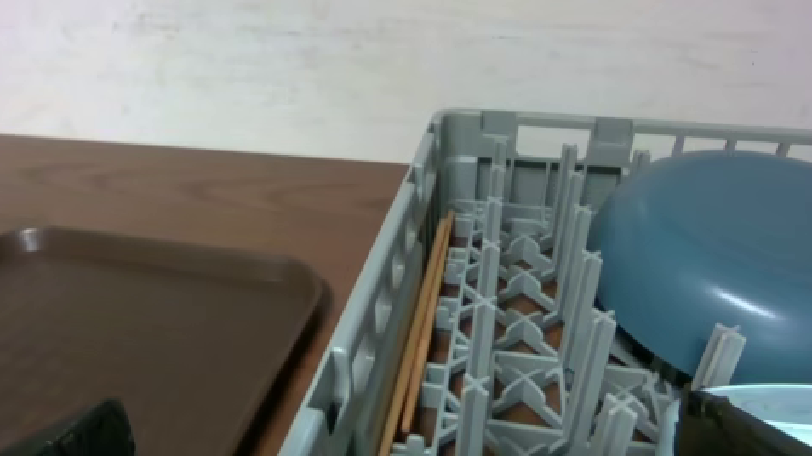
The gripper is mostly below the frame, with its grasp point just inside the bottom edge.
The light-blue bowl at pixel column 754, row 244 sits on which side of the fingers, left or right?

right

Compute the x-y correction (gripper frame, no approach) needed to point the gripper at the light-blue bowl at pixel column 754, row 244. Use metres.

0.188 metres right, 0.048 metres down

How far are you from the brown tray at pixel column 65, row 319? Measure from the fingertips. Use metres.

about 0.372 metres

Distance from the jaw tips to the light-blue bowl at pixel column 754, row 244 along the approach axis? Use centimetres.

about 18.8 centimetres

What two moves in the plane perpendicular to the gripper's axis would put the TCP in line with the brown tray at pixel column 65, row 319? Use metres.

0.231 metres left, 0.138 metres down

